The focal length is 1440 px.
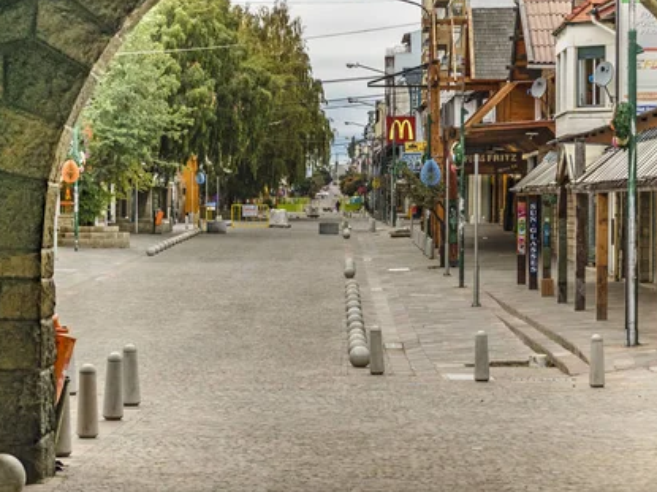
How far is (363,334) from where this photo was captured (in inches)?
764

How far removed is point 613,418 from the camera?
13.2 metres

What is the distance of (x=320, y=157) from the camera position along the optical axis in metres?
75.8

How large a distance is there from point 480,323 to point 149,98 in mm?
29853

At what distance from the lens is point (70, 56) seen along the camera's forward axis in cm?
960

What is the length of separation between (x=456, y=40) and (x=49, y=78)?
194 ft

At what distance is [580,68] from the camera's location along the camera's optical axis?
34.9 m

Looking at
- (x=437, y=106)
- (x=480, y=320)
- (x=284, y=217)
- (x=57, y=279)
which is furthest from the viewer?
(x=284, y=217)

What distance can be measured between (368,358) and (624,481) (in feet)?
24.6

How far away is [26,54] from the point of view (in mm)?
9607

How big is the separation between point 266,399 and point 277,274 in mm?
19801

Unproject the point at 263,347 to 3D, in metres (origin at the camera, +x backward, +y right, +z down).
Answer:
(-19.71, -0.89, 1.38)

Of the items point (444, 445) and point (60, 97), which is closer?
point (60, 97)

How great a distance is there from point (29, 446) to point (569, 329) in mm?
12047

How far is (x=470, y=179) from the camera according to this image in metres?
69.5

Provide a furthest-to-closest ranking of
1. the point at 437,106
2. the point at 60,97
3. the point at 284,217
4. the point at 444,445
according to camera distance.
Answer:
the point at 284,217 > the point at 437,106 > the point at 444,445 > the point at 60,97

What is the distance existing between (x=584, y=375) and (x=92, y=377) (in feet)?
21.0

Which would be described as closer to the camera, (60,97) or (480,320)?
(60,97)

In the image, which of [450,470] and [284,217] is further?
[284,217]

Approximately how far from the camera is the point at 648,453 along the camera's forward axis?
1124 cm

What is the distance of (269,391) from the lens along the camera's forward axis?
15.3 metres

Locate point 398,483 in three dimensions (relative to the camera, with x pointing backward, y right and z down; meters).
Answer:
(-9.94, 0.48, 1.64)

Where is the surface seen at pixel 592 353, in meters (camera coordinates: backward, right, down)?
(-15.22, 2.81, 1.14)
